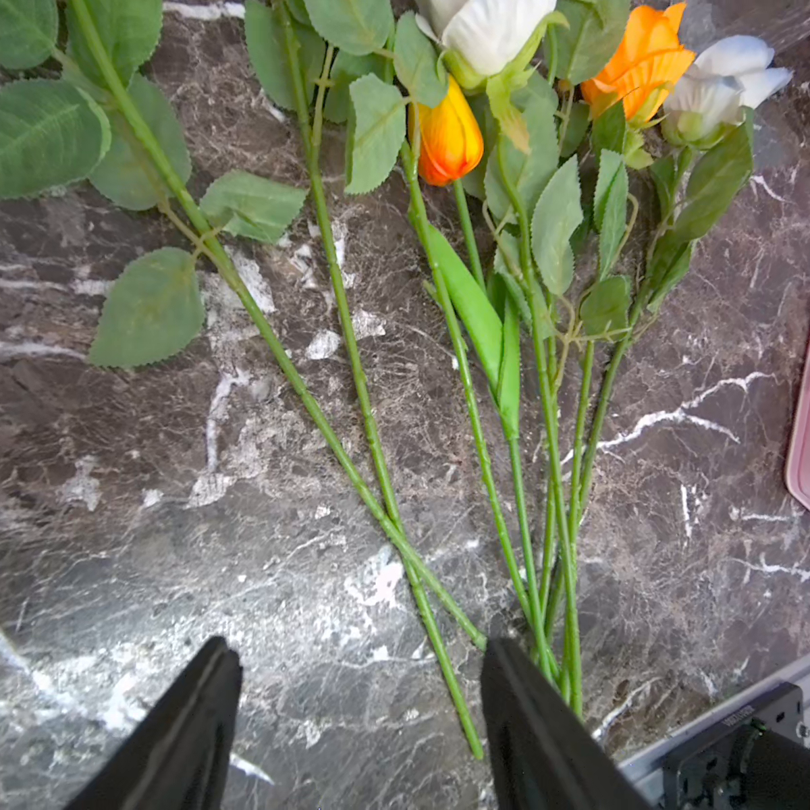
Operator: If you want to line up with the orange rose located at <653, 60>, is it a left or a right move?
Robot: Should be right.
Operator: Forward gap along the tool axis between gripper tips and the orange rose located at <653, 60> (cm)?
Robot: Approximately 24.1 cm.
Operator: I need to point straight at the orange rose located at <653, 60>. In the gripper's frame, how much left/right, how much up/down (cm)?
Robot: The gripper should go 16.2 cm right and 13.4 cm up.
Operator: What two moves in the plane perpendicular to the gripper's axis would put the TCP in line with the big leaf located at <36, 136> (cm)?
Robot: Aligning the claw with the big leaf located at <36, 136> in the gripper frame takes 11.4 cm left and 9.5 cm up.
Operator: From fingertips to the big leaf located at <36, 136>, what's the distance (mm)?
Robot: Approximately 191 mm.
